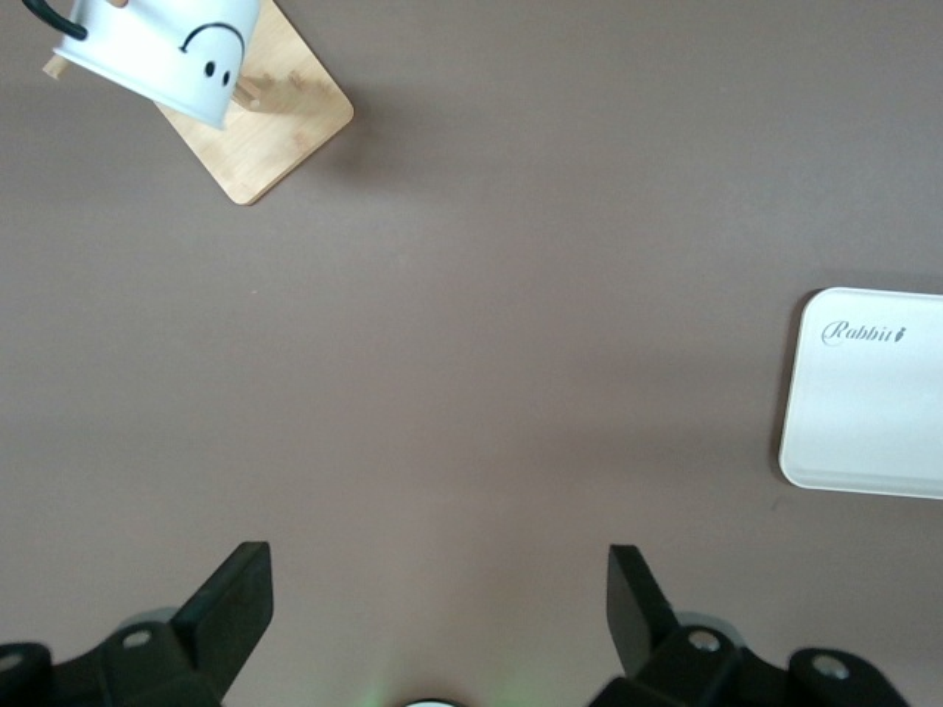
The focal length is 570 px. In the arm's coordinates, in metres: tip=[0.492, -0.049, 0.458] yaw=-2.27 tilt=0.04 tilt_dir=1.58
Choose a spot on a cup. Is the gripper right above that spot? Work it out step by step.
Cup: at (174, 52)
Spot straight below the gripper: (478, 369)
Gap right in the image ≈ -0.169 m
Gap up in the image ≈ 0.225 m
Image right, in the arm's axes = (cos(yaw), sin(yaw)) = (cos(-2.27), sin(-2.27)) = (-0.644, -0.765)
Image up, in the arm's axes = (-sin(yaw), cos(yaw)) = (0.765, -0.644)
Move = gap right × image right + gap up × image up = -0.169 × (-0.644, -0.765) + 0.225 × (0.765, -0.644) = (0.281, -0.016) m
New position = tip + move = (0.492, -0.049) + (0.281, -0.016) = (0.773, -0.065) m
Distance to move = √(0.281² + (-0.016)²) = 0.281 m
Lined up (within 0.02 m)? 0.281 ≥ 0.02, so no
